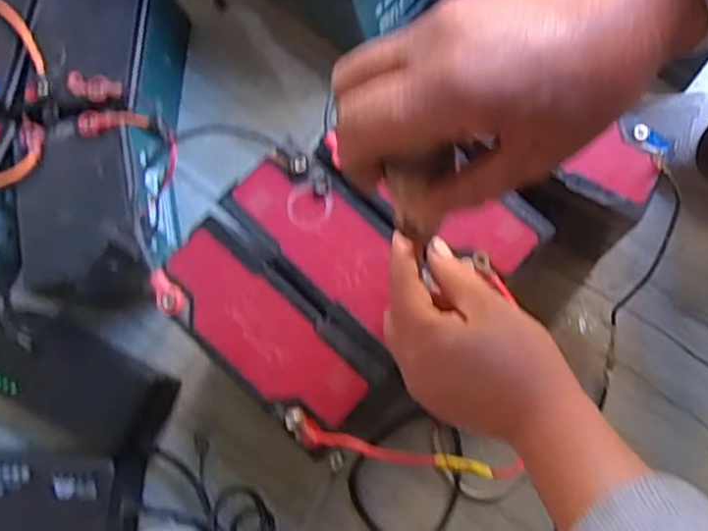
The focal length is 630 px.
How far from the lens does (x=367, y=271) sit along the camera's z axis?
1.483ft

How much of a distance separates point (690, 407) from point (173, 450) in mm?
468

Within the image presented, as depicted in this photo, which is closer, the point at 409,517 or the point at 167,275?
the point at 167,275

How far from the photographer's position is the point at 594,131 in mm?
220

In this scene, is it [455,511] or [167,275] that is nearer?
[167,275]

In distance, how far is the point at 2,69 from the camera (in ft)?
2.06

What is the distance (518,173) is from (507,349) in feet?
0.37

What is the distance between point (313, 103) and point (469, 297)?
15.54 inches

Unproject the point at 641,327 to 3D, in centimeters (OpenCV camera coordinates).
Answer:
(26.9, 5.8, 55.6)

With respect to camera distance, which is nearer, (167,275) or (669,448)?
(167,275)

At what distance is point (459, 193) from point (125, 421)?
43.4cm

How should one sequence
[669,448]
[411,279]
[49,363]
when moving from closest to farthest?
[411,279]
[669,448]
[49,363]

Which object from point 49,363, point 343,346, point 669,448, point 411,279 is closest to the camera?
point 411,279

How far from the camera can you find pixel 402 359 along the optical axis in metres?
0.34

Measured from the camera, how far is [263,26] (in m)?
0.70

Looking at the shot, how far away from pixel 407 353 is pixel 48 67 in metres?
0.46

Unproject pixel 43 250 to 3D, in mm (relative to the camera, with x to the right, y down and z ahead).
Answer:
(-252, -14, 574)

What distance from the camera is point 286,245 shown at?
463 mm

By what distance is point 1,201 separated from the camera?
63.6cm

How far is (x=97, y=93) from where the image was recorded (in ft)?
1.96

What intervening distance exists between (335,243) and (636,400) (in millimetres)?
310

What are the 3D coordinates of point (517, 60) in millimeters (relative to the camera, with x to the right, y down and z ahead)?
(55, -70, 205)

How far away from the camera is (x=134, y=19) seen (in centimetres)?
60.6
